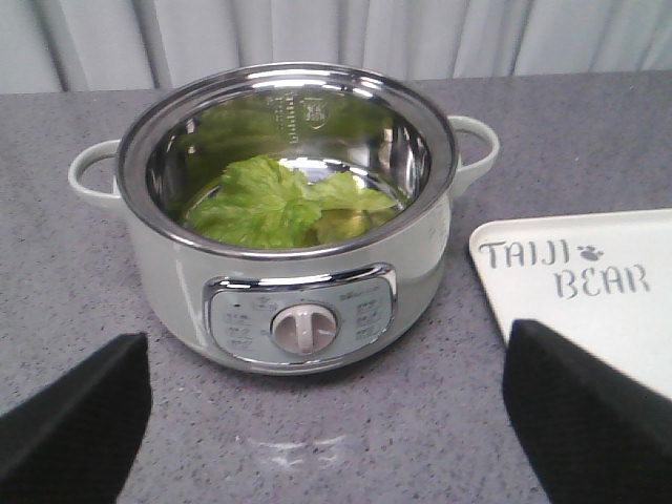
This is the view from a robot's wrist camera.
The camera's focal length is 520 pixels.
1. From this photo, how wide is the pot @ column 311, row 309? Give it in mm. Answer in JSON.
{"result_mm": 250}
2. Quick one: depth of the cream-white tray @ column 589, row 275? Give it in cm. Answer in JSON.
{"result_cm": 44.1}
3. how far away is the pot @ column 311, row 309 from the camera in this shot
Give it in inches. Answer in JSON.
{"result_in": 11.7}
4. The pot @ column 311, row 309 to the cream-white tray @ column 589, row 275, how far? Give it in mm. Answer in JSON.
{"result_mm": 273}
